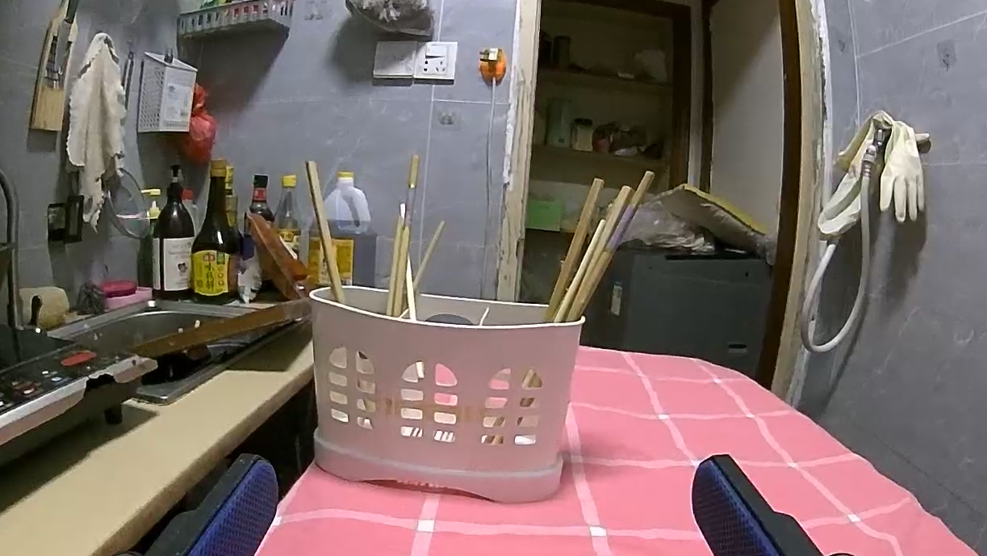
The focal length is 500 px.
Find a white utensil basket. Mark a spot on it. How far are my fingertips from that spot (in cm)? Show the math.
Where the fingertips would meet: at (478, 447), depth ≈ 13.1 cm
White utensil basket: at (438, 406), depth ≈ 31.2 cm
Forward = object depth - fingertip depth = 31.2 - 13.1 = 18.1 cm
Right of the fingertips ≈ -2.6 cm
Down from the fingertips ≈ 2.1 cm
Distance = √(forward² + right² + down²) = √(18.1² + (-2.6)² + 2.1²) = 18.4 cm
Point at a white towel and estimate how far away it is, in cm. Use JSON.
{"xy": [98, 110], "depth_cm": 60.7}
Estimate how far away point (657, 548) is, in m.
0.271
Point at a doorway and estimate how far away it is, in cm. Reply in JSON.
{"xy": [573, 77], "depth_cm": 209.8}
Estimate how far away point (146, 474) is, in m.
0.279
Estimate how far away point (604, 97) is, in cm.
213.9
